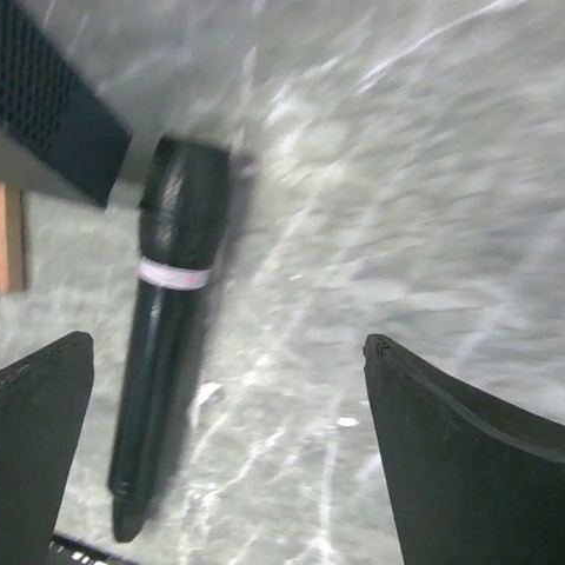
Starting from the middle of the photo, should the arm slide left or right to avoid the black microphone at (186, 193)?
right

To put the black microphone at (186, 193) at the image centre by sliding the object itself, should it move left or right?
right

